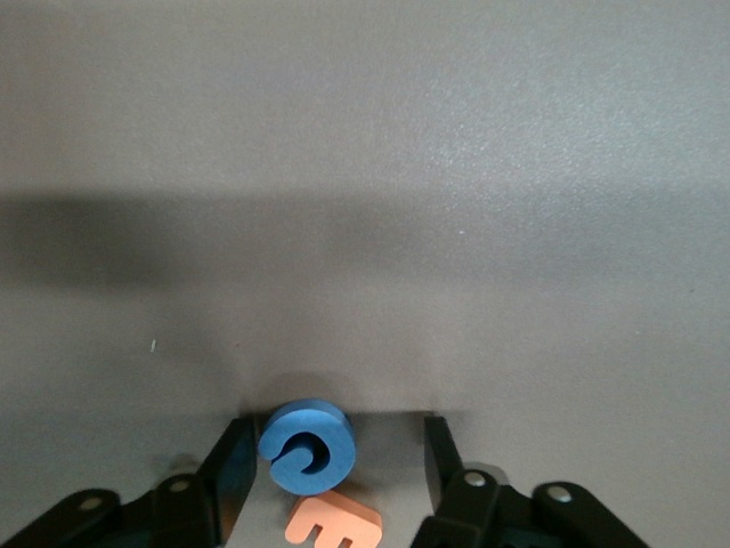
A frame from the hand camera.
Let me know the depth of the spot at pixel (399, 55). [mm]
about 133 mm
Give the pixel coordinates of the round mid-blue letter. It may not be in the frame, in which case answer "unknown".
(307, 444)
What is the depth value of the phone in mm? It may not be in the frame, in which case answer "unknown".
unknown
